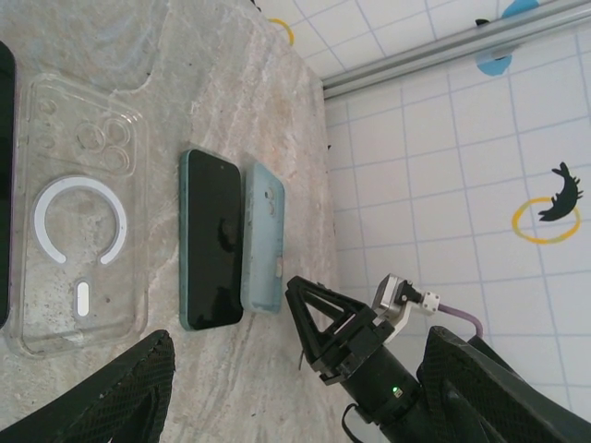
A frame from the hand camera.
est. distance the phone seen at (212, 240) to the spot at pixel (206, 26) (centimeters) ... 21.4
camera proximity the phone seen at (212, 240) vs the spot at pixel (473, 94) ... phone seen at (212, 240)
the spot at pixel (206, 26) z distance from camera (centimeters) ... 35.3
the spot at pixel (473, 94) to the spot at pixel (437, 129) straight line (centimeters) ... 7.4
range to the spot at pixel (367, 209) (centimeters) ... 63.0
depth reading for the spot at pixel (392, 134) (centimeters) ... 62.5
